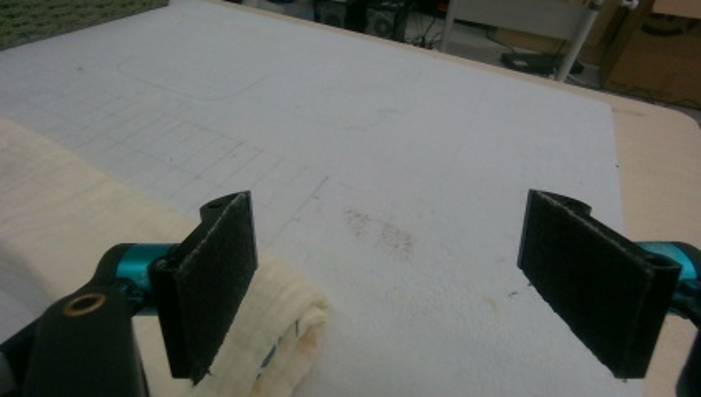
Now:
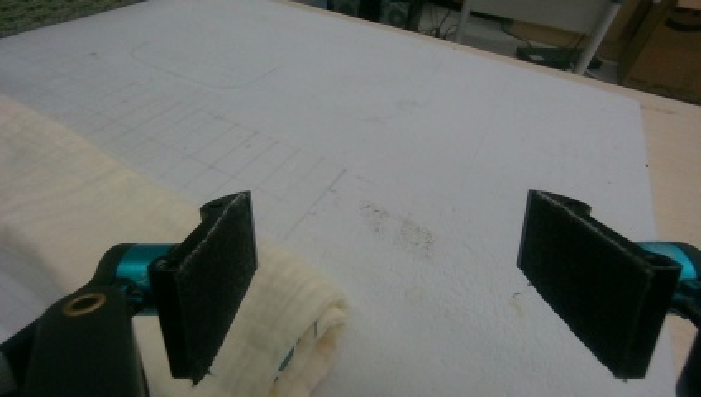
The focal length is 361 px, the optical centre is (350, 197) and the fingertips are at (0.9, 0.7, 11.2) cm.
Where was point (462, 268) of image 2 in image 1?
[440, 268]
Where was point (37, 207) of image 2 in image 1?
[25, 220]
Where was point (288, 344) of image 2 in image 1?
[270, 343]
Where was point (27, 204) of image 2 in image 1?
[15, 216]
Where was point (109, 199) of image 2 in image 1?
[97, 210]
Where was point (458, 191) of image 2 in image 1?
[438, 194]
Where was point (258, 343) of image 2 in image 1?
[242, 342]
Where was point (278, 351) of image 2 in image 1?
[260, 349]
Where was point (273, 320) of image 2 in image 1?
[256, 319]
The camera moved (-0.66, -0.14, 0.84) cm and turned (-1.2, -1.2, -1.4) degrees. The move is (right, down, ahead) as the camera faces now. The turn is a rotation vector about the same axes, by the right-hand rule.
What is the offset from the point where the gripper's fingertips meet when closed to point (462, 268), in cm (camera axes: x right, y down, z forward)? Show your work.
Same point in image 1: (440, 268)
Lens distortion: small
Without the rotation = (440, 268) rotated by (1.2, 1.2, 1.4) degrees = (446, 263)
Shift in x = 446 - 462 = -16 px
Pixels from centre = 446 - 350 = 96 px
Depth = (focal length * move right - pixels from centre * move ahead) / shift = (361 * (-0.66) - 96 * 0.84) / (-16) = (-238.26 - 80.64) / (-16) = -318.9 / (-16) = 19.9 cm
Right of the camera = (x - centre x) * depth / focal length = (462 - 350) * 19.9 / 361 = 6.2 cm
Down from the camera = (y - centre y) * depth / focal length = (268 - 197) * 19.9 / 361 = 3.9 cm
Offset = (right, down, depth) - fingertips = (6.2, 3.9, 19.9) - (0.9, 0.7, 11.2) = (5.3, 3.2, 8.7) cm
Between the fingers? no
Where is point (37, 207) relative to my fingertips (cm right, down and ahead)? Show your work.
Same point in image 1: (25, 220)
Lens distortion: small
Without the rotation = (25, 220) rotated by (1.2, 1.2, 1.4) degrees = (38, 204)
Shift in y = 204 - 207 = -3 px, too small to triangulate
Depth: about 18.1 cm
Right of the camera: about -15.9 cm
Down from the camera: about 0.5 cm
Offset = (right, down, depth) - fingertips = (-15.9, 0.5, 18.1) - (0.9, 0.7, 11.2) = (-16.8, -0.2, 6.9) cm
Between the fingers? no
